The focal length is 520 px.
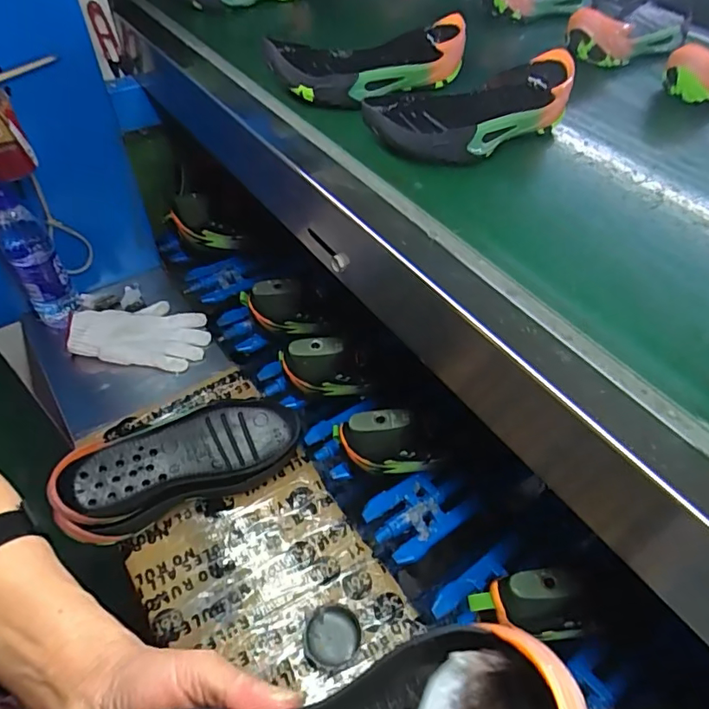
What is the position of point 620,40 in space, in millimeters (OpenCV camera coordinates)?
(320, -378, 617)

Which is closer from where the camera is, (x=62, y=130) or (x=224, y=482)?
(x=224, y=482)

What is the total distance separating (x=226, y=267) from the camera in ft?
3.221

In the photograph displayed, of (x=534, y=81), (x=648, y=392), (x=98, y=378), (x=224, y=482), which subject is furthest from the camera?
(x=98, y=378)

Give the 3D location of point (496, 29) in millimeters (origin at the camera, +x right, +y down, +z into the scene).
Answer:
(203, -463, 735)

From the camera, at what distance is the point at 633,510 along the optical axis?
65.9cm

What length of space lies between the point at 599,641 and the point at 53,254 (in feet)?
2.849

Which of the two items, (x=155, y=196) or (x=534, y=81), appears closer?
(x=534, y=81)

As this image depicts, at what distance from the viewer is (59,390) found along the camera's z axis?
871 mm

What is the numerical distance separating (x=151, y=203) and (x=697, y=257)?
86.9 centimetres

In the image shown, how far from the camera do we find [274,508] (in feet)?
2.112

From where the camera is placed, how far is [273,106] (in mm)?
539

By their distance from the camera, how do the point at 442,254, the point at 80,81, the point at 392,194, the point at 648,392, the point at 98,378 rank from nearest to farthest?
1. the point at 648,392
2. the point at 442,254
3. the point at 392,194
4. the point at 80,81
5. the point at 98,378

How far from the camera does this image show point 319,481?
2.189 feet

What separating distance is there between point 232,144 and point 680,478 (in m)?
0.539

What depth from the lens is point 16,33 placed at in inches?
30.85

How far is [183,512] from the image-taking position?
0.638m

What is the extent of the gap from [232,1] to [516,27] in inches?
15.39

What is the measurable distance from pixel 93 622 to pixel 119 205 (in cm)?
77.4

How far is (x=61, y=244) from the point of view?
2.624 ft

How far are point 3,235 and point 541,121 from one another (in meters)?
0.699

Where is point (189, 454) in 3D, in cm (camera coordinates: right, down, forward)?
(-20.5, 12.5, 64.2)

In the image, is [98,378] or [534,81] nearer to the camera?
[534,81]
